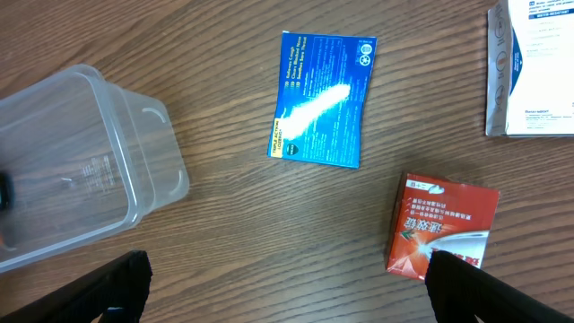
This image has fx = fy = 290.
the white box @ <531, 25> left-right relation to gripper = Right
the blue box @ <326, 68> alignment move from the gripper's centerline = 3 cm right, 4 cm up
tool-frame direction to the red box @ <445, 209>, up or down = Down
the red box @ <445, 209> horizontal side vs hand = Right
